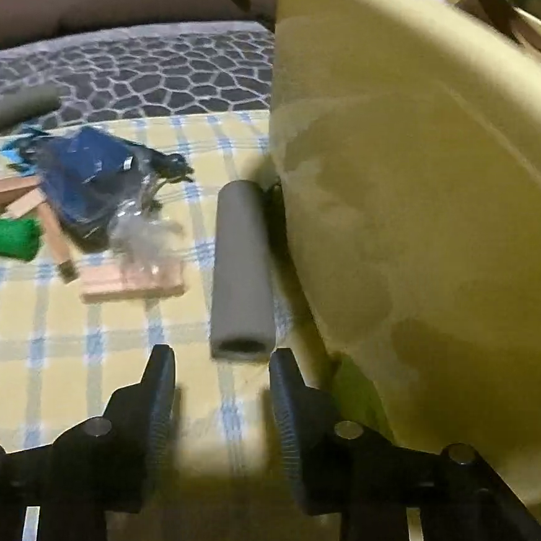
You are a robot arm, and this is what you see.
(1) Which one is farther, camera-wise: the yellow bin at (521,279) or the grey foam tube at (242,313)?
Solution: The grey foam tube.
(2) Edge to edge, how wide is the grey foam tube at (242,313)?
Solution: Approx. 26 mm.
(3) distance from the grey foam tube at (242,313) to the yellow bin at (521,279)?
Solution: Approx. 121 mm.
